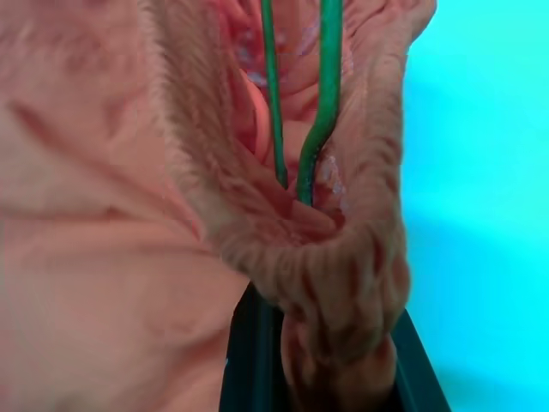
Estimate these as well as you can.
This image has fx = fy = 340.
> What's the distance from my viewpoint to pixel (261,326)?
about 64 millimetres
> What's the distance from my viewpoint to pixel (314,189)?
about 92 millimetres
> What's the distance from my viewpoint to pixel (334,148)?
about 85 millimetres
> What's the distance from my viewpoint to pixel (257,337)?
about 62 millimetres
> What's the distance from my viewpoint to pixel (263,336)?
about 62 millimetres
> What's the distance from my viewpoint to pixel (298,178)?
about 95 millimetres
